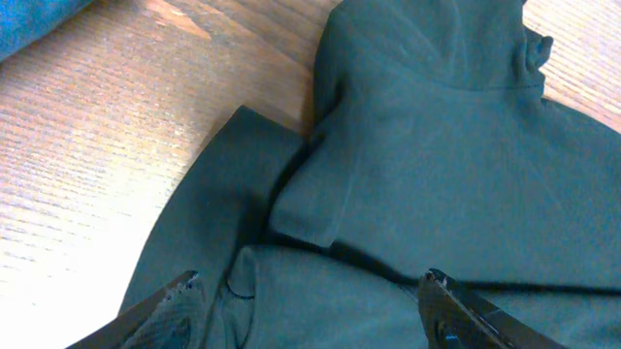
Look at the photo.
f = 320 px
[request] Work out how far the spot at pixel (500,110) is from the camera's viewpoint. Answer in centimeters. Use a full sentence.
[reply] The spot at pixel (500,110) appears at a camera distance of 27.0 cm.
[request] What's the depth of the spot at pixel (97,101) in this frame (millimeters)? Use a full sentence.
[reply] The spot at pixel (97,101) appears at a camera distance of 183 mm.
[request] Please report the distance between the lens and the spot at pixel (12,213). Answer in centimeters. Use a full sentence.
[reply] The distance from the camera to the spot at pixel (12,213) is 17.0 cm.
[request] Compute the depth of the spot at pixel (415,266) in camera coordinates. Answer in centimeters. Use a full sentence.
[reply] The spot at pixel (415,266) has a depth from the camera of 24.1 cm.
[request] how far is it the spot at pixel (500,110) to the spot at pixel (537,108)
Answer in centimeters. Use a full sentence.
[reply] From the spot at pixel (500,110) to the spot at pixel (537,108) it is 4.3 cm.
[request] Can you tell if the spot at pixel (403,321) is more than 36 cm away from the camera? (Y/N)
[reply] N
